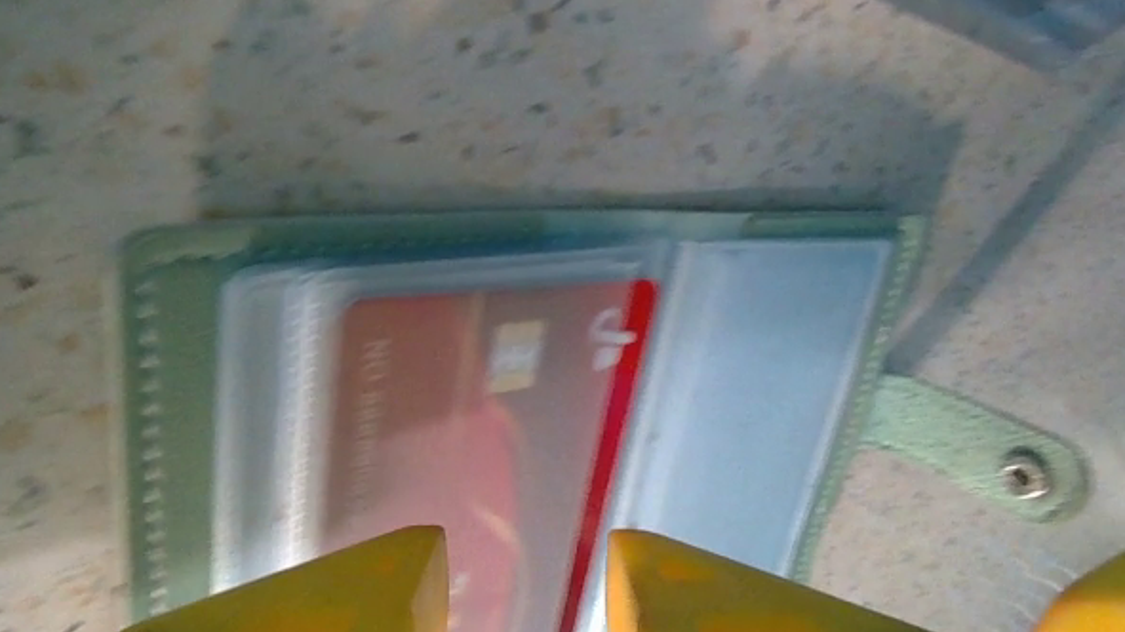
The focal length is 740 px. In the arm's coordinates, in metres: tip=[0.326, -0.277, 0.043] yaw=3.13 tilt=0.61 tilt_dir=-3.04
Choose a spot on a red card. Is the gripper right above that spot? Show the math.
Red card: at (459, 433)
Going straight down, the gripper lands at: (449, 486)
Offset right in the picture ≈ 0.003 m
Offset up in the picture ≈ 0.009 m
Picture right, in the arm's axes = (cos(yaw), sin(yaw)) = (cos(3.13), sin(3.13)) = (-1.000, 0.012)
Picture up, in the arm's axes = (-sin(yaw), cos(yaw)) = (-0.012, -1.000)
Move = offset right × picture right + offset up × picture up = 0.003 × (-1.000, 0.012) + 0.009 × (-0.012, -1.000) = (-0.003, -0.009) m
New position = tip + move = (0.326, -0.277) + (-0.003, -0.009) = (0.323, -0.286) m
Length of the move = √((-0.003)² + (-0.009)²) = 0.009 m
Lined up (within 0.02 m)? 0.009 < 0.02, so yes
